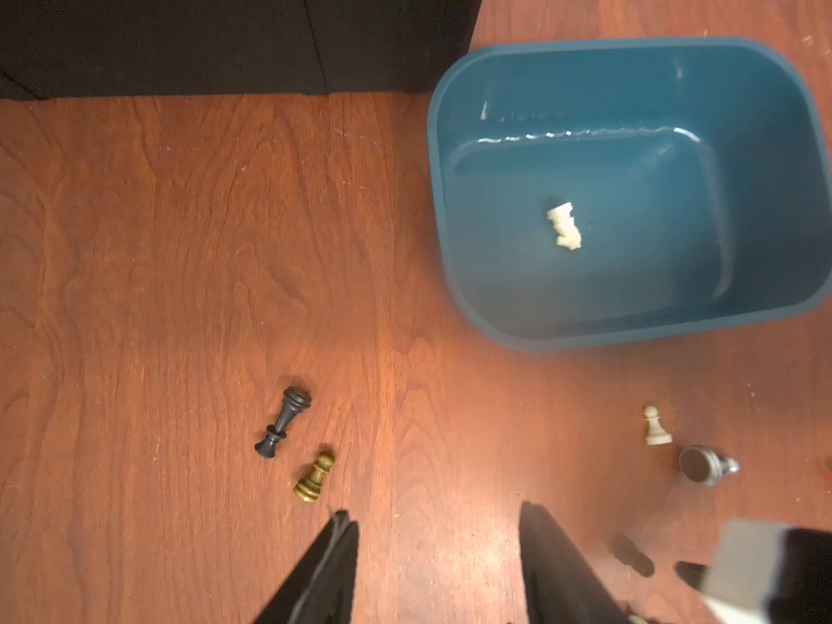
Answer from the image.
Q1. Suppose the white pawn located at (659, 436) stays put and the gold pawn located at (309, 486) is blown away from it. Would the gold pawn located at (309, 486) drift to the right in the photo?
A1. No.

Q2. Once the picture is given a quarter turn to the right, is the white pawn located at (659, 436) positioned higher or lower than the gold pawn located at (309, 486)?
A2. Lower.

